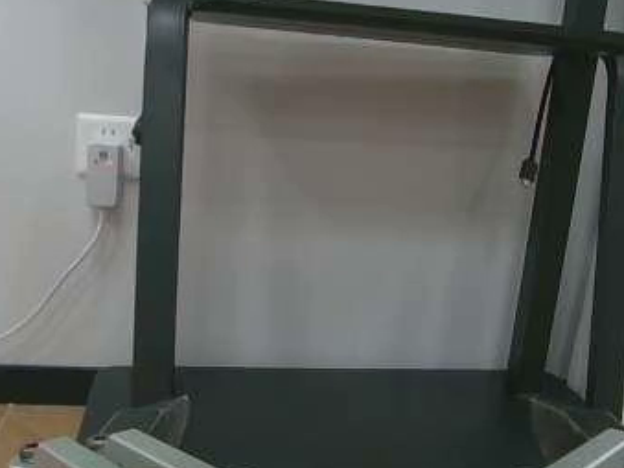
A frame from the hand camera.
In camera coordinates, the point at <323, 336> has a depth of 1086 millimeters.
From the lens, the point at <418, 328> is about 1102 millimeters away.
The scene depth at the point at <48, 80> is 957 millimeters.
Relative to the camera, the point at <370, 111> sits at a depth of 1012 millimeters.
In the real scene, the point at <370, 111> and the point at <271, 319> are separated by 336 millimeters, point to point.
The camera is separated from the point at <273, 456> by 821 millimeters.
The real-world distance between the point at <418, 328> and the point at <348, 159> is approximately 285 millimeters.
The point at <48, 80> and the point at <323, 336> are 525 millimeters apart.
